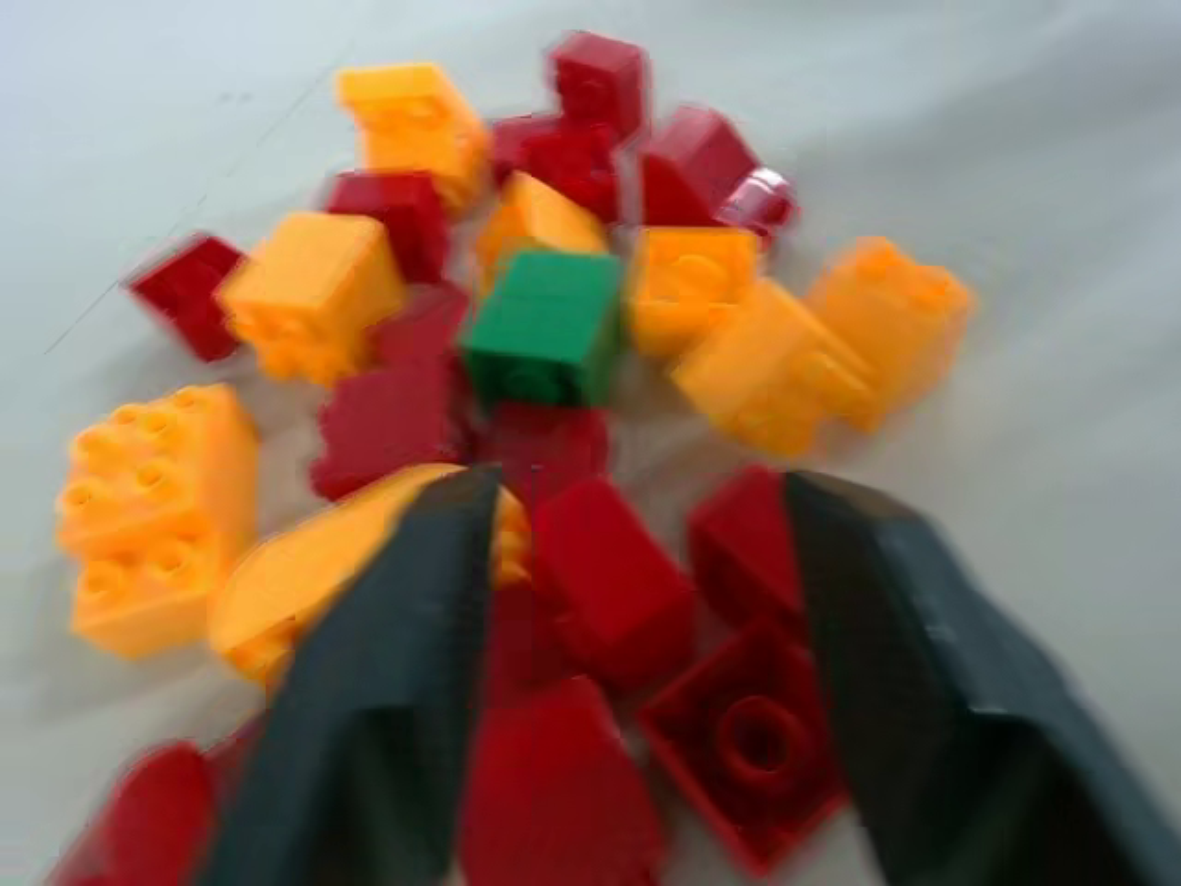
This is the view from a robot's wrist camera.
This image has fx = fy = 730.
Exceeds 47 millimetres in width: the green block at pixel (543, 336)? No
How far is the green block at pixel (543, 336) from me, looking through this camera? I'd estimate 16.0 centimetres.
